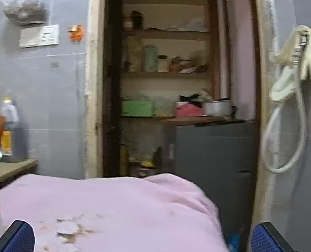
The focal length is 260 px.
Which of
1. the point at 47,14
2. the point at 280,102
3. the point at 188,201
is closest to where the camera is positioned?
the point at 188,201

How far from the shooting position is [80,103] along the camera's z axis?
38.54 inches

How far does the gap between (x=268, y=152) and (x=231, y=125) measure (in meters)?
0.406

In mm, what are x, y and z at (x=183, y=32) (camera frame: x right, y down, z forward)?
(257, -851, 2252)

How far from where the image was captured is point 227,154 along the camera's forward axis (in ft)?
4.494

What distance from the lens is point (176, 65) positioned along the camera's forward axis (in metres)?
2.291

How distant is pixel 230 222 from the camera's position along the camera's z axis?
1.381 meters

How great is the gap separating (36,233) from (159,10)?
232.3 cm

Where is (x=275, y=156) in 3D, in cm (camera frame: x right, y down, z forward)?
(49.1, 11.5, 98.3)

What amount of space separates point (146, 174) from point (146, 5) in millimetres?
1554

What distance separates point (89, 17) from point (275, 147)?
0.914 meters

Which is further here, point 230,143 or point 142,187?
point 230,143

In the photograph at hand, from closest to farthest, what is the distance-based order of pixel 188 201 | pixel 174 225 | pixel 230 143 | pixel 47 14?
pixel 174 225 → pixel 188 201 → pixel 47 14 → pixel 230 143

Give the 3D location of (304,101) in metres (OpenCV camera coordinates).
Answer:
(0.590, -0.108, 0.908)

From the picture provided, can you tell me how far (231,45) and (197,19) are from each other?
18.81 inches

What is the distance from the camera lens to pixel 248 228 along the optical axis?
1134 mm

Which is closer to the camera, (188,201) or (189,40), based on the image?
(188,201)

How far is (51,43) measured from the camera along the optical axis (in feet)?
3.130

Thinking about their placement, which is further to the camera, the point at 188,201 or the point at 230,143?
the point at 230,143

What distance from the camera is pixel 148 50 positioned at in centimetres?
227.4

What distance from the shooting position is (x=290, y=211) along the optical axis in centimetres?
98.3

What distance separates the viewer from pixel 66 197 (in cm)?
53.5

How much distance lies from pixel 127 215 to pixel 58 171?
624 mm
